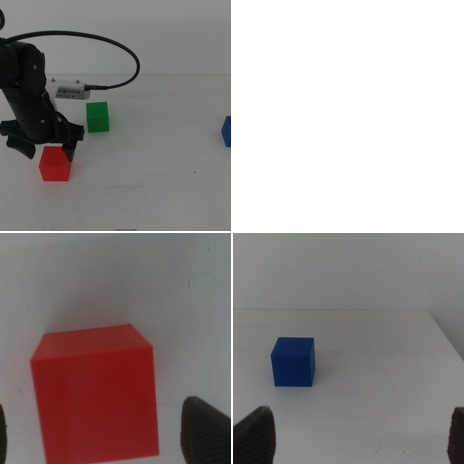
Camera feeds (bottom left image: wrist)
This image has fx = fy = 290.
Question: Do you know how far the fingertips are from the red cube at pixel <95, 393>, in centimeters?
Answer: The red cube at pixel <95, 393> is 1.3 cm away.

